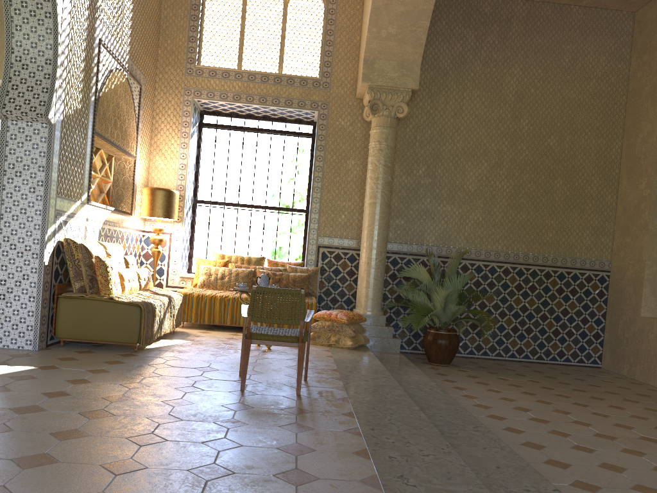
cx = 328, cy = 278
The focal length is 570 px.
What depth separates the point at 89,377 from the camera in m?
6.53

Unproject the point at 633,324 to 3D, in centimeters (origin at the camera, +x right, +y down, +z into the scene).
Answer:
(660, 100, 1229)

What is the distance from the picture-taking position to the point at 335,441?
491 cm

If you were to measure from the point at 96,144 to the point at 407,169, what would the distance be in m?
6.62

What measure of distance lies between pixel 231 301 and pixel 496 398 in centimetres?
549

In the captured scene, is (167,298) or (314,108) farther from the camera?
(314,108)

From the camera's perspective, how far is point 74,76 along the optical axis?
8.34 m

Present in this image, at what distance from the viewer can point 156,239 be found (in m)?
11.9

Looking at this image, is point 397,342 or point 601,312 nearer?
point 397,342

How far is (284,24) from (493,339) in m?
8.71

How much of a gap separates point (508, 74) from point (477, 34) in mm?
1172

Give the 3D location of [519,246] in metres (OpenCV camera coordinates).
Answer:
(4.45, -0.73, 13.23)

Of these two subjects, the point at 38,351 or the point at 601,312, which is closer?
the point at 38,351

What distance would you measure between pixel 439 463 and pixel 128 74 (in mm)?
9433

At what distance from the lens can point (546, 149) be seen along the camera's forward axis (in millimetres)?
13204

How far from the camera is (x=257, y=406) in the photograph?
5.84 metres

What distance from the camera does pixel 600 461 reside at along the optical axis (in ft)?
20.2

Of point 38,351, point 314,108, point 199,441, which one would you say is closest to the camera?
point 199,441

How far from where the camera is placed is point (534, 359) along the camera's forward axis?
1332 cm

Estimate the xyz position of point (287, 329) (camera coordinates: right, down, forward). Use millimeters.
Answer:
(-525, 652, 7210)

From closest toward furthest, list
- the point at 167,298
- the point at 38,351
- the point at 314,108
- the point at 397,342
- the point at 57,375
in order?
the point at 57,375 < the point at 38,351 < the point at 167,298 < the point at 397,342 < the point at 314,108

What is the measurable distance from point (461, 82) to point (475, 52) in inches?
29.3

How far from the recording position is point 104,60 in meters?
9.46
